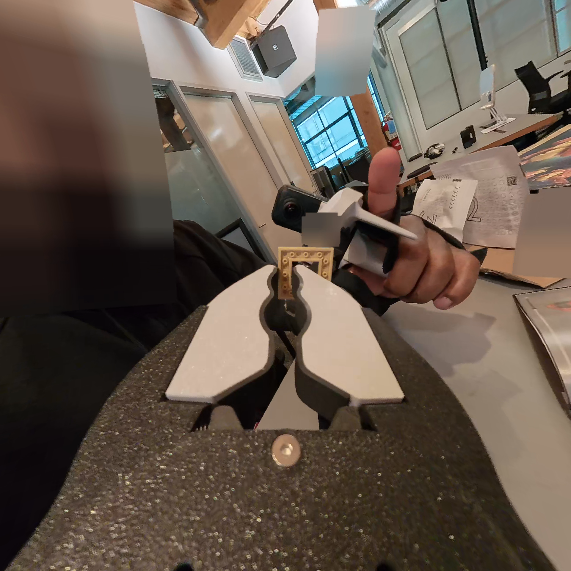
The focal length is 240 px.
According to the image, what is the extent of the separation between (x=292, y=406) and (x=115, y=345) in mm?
219

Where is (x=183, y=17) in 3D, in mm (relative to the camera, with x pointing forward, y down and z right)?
(2470, -2761, -1056)

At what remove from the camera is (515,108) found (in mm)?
4125

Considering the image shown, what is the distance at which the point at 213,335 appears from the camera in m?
0.08

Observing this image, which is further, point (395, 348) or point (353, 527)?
point (395, 348)

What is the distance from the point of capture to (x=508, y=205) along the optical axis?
0.32 meters

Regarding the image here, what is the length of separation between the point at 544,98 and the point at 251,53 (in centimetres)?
374.9

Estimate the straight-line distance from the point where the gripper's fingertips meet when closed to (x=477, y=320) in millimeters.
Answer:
257

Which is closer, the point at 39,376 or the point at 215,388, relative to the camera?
the point at 215,388

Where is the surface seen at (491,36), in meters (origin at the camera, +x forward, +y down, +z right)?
(4.275, -4.444, 3.675)

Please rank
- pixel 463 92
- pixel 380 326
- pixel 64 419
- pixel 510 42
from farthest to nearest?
pixel 463 92 → pixel 510 42 → pixel 64 419 → pixel 380 326

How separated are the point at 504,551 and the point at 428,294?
0.622 feet

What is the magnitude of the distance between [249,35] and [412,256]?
476.6 centimetres

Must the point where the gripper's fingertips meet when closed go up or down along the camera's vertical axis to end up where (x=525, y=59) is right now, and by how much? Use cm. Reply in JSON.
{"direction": "up", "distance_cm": 402.8}

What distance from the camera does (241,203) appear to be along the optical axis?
253.4 centimetres

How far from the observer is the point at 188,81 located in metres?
2.35

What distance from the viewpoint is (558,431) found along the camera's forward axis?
0.16 m

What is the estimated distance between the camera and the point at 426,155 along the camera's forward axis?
6.337 feet

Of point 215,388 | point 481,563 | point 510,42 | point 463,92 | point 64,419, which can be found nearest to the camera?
point 481,563

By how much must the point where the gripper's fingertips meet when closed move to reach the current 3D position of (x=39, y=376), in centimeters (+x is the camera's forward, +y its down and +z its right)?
(8.3, 9.6, -23.3)

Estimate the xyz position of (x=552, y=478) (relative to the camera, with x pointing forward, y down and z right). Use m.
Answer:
(0.145, 0.117, 0.162)

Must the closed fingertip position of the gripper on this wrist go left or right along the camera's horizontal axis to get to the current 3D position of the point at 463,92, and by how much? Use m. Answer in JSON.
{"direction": "right", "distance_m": 3.681}

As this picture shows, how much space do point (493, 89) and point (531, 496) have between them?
231.2 cm

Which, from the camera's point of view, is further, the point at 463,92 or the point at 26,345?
the point at 463,92

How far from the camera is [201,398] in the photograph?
63 mm

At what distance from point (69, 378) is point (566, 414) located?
41.5cm

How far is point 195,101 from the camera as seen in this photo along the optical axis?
2.48 metres
